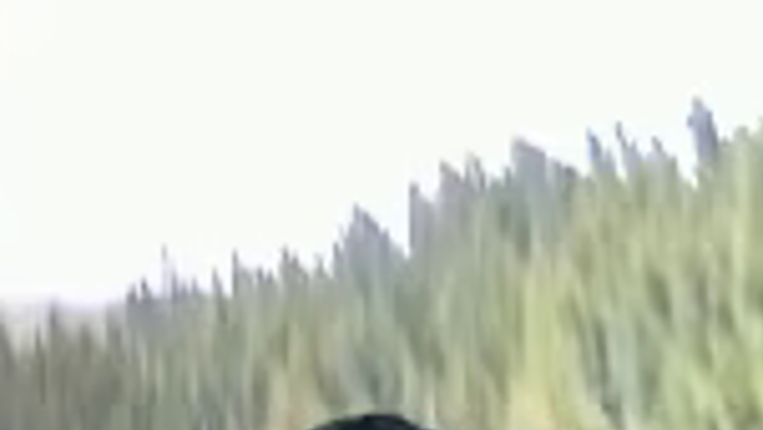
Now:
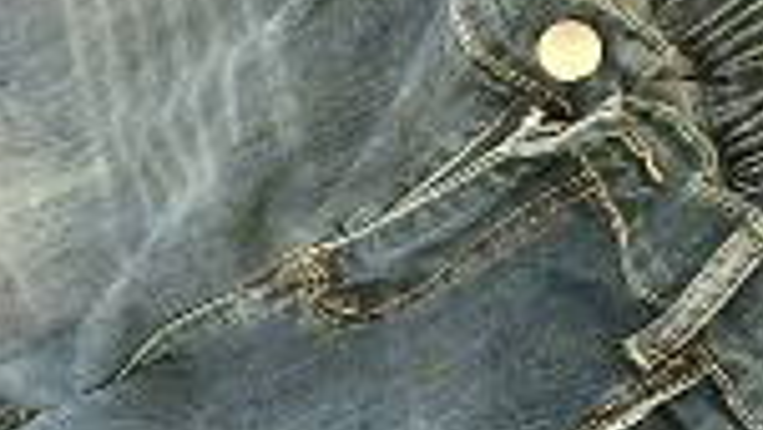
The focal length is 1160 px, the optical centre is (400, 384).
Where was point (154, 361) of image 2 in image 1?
out of view
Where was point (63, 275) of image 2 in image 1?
out of view
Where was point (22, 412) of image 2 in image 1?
out of view
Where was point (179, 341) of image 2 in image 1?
out of view
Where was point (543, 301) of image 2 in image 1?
out of view
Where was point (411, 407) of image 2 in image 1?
out of view
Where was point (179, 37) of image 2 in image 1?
out of view
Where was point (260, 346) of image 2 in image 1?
out of view
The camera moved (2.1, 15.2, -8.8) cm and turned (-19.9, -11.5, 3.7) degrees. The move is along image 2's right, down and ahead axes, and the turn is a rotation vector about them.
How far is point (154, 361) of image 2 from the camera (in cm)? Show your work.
Same point in image 1: out of view, so can't triangulate
Estimated depth ≈ 42.1 cm
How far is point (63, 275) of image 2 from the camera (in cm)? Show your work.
Same point in image 1: out of view, so can't triangulate
Estimated depth ≈ 46.7 cm
